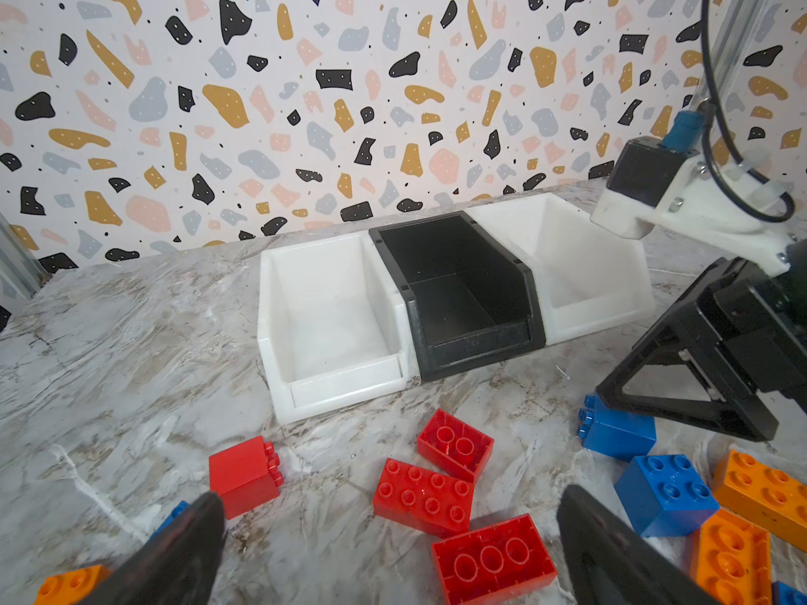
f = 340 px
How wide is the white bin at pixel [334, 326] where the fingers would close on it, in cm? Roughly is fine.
12 centimetres

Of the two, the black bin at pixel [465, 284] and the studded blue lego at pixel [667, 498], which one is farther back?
the black bin

